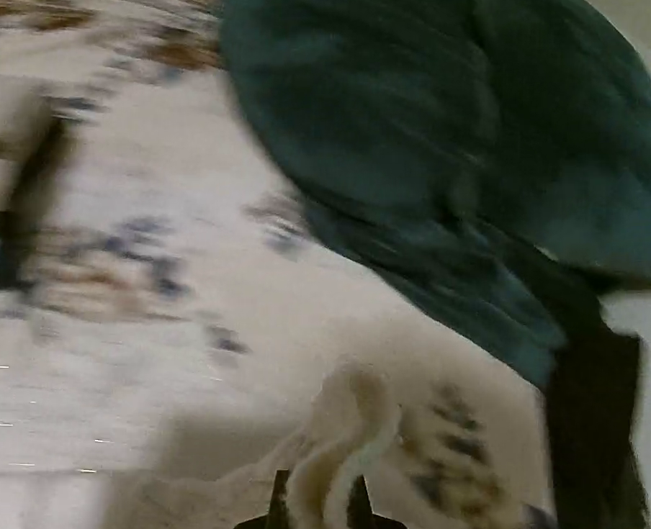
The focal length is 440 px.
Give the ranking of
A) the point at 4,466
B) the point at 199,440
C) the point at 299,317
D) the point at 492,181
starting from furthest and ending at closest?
the point at 492,181
the point at 299,317
the point at 199,440
the point at 4,466

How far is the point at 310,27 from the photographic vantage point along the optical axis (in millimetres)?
578

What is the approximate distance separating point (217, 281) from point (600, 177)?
21.78 inches

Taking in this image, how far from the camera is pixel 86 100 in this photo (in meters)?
0.554

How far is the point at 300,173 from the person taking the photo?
0.533m

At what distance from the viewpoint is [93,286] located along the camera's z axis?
0.383 metres

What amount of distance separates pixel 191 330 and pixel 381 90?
0.395 meters

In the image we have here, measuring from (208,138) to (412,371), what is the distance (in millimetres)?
416

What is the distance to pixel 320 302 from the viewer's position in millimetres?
487

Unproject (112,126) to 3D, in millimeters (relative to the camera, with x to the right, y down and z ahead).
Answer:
(-283, -204, 539)

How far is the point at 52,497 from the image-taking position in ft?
0.808

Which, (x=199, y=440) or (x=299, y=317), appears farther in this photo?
(x=299, y=317)

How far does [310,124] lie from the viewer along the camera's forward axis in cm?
53.7

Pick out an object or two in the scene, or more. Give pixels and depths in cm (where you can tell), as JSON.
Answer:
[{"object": "cream-white garment", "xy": [347, 440]}, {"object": "flowered bedspread", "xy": [138, 195], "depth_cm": 47.9}, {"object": "dark green garment", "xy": [441, 116]}]

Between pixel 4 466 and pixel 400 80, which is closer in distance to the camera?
pixel 4 466

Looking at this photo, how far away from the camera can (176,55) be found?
2.381ft

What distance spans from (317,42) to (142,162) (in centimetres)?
28.8

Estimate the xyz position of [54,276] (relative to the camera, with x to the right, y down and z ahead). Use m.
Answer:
(-0.260, -0.001, 0.371)
